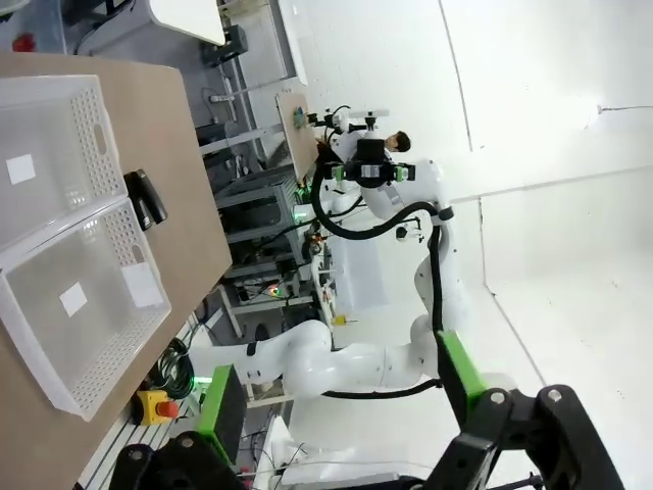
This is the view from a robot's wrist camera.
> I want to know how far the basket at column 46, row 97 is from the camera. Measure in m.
Roughly 0.41 m from the viewpoint.
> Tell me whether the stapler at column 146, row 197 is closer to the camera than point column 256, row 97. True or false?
true
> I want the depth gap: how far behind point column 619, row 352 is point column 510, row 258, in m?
Point column 510, row 258 sits 1.54 m further back.
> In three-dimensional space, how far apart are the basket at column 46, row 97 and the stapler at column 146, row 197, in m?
Approximately 0.28 m.
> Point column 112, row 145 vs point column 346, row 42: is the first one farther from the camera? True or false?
false
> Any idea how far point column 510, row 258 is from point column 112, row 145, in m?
Roughly 4.27 m in a straight line.
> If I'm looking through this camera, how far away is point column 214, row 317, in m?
Point column 214, row 317 sits about 2.66 m away.
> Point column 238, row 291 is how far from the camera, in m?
That's 3.06 m.
